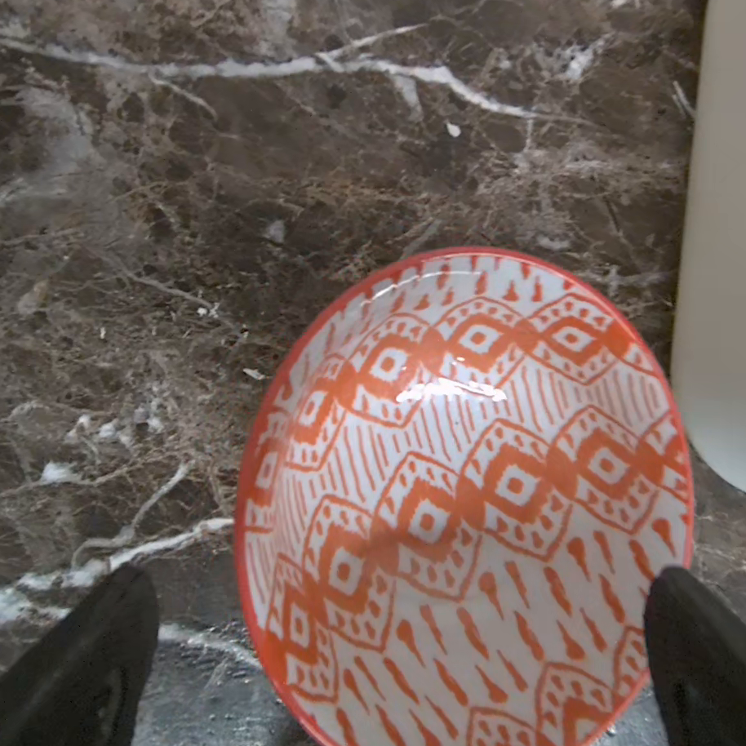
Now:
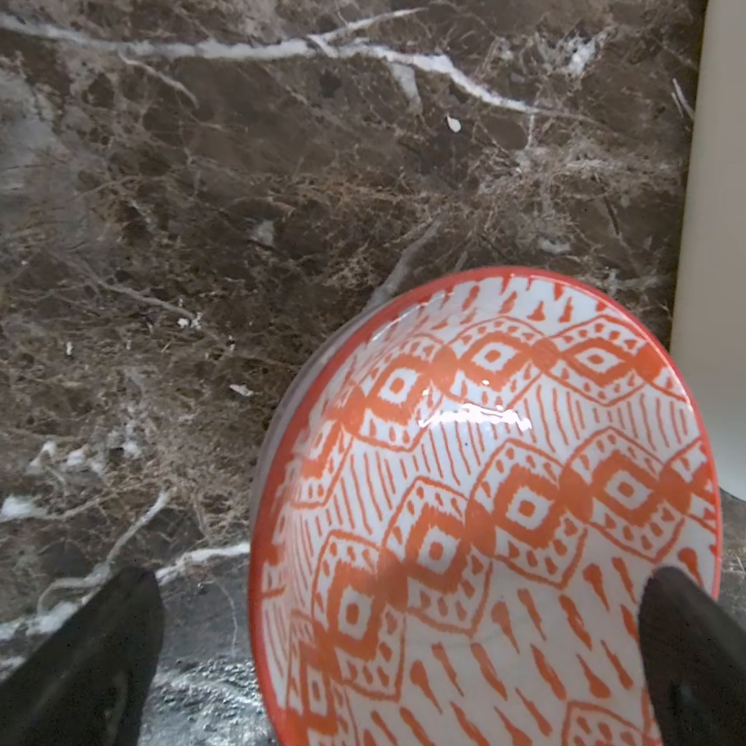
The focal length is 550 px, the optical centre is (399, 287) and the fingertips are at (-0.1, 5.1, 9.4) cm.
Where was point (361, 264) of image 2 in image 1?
[365, 259]
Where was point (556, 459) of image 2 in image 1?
[542, 439]
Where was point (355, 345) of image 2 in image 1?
[331, 316]
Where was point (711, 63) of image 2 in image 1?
[709, 63]
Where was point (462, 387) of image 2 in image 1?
[451, 368]
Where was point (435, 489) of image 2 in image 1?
[427, 464]
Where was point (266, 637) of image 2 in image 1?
[249, 567]
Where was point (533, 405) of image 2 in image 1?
[519, 385]
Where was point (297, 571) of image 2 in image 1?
[287, 522]
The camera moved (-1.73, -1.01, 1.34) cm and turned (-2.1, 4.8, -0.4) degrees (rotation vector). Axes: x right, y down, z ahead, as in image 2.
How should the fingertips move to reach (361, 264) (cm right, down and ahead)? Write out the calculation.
Match in image 1: (365, 259)
Lens distortion: small
With the camera's turn undone = (365, 259) rotated by (2.1, -4.8, 0.4) degrees = (319, 238)
Disparity in x = 319 - 361 = -42 px
Pixels from centre = 319 - 399 = -80 px
Depth = (focal length · move right - pixels from centre · move ahead) / disparity = (550 · (-1.73) - (-80) · 1.34) / (-42) = (-951.5 - (-107.2)) / (-42) = -844.3 / (-42) = 20.1 cm
Right of the camera = (x - centre x) · depth / focal length = (361 - 399) · 20.1 / 550 = -1.4 cm
Down from the camera = (y - centre y) · depth / focal length = (264 - 287) · 20.1 / 550 = -0.8 cm
Offset = (right, down, depth) - fingertips = (-1.4, -0.8, 20.1) - (-0.1, 5.1, 9.4) = (-1.3, -5.9, 10.7) cm
Is that point where the fingertips would close? no
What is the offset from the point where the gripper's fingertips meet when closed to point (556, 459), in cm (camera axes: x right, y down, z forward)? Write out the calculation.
Match in image 1: (542, 439)
Lens distortion: small
With the camera's turn undone = (542, 439) rotated by (2.1, -4.8, 0.4) degrees = (492, 416)
Disparity in x = 492 - 556 = -64 px
Pixels from centre = 492 - 399 = 93 px
Depth = (focal length · move right - pixels from centre · move ahead) / disparity = (550 · (-1.73) - 93 · 1.34) / (-64) = (-951.5 - 124.62) / (-64) = -1076.12 / (-64) = 16.8 cm
Right of the camera ≈ 4.8 cm
Down from the camera ≈ 4.9 cm
Offset = (right, down, depth) - fingertips = (4.8, 4.9, 16.8) - (-0.1, 5.1, 9.4) = (4.9, -0.2, 7.4) cm
Is that point where the fingertips would close? no
